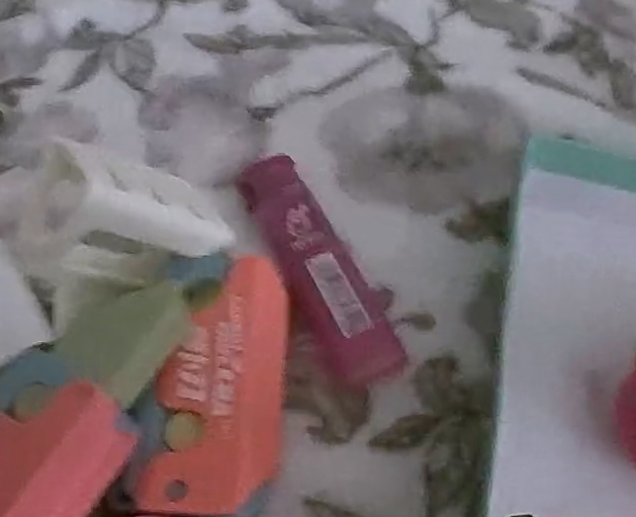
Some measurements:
<question>Given the surface at (x=417, y=262) and the surface at (x=84, y=407), return the one farther from the camera.</question>
<answer>The surface at (x=417, y=262)</answer>
<question>The surface at (x=247, y=474) and the surface at (x=18, y=295): which of them is farther from the lens?</question>
<answer>The surface at (x=18, y=295)</answer>
<question>Estimate the camera's range to the surface at (x=255, y=387). A rough figure will do.</question>
<answer>0.14m</answer>
<question>Please determine how far apart the surface at (x=559, y=462) and the surface at (x=247, y=474) are. A rough figure will do.</question>
<answer>0.08m</answer>
<question>Camera-to-surface at (x=570, y=362) range? A rough figure will do.</question>
<answer>0.16m</answer>
<question>Guess how far the surface at (x=559, y=462) is from the lens. A rough figure will do.</question>
<answer>0.15m</answer>
<question>Tell me how far it is between the surface at (x=417, y=262) and the surface at (x=255, y=387). A rough figure will do.</question>
<answer>0.07m</answer>
